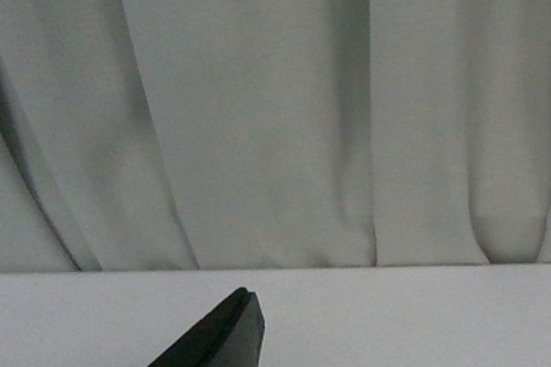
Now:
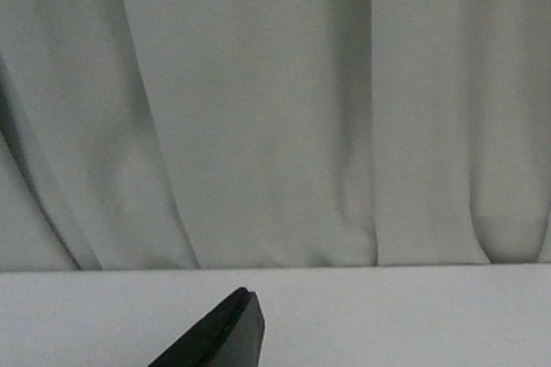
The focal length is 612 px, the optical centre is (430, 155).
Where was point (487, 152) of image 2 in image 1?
[486, 152]
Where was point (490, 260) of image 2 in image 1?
[489, 261]
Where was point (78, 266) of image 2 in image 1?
[79, 268]
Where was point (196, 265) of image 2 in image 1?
[196, 265]
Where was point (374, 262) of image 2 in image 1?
[373, 262]
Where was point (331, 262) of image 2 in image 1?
[330, 262]
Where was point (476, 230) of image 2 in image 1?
[476, 230]
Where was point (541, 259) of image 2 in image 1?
[540, 259]
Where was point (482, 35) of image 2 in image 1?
[481, 36]
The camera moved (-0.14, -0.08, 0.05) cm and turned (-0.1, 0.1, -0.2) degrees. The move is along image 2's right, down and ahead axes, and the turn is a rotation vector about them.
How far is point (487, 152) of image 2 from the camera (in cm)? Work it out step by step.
Same point in image 1: (486, 152)
Lens distortion: small
With the camera's turn undone = (486, 152) rotated by (0.1, -0.1, 0.2) degrees = (485, 151)
Parallax in x = 485 - 487 = -2 px, too small to triangulate
Estimated depth ≈ 41.6 cm
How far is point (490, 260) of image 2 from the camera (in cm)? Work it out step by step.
Same point in image 1: (489, 261)
Lens distortion: small
With the camera's turn undone = (489, 261) rotated by (0.1, -0.1, 0.2) degrees = (488, 260)
Parallax in x = 488 - 490 = -2 px, too small to triangulate
Estimated depth ≈ 48.8 cm
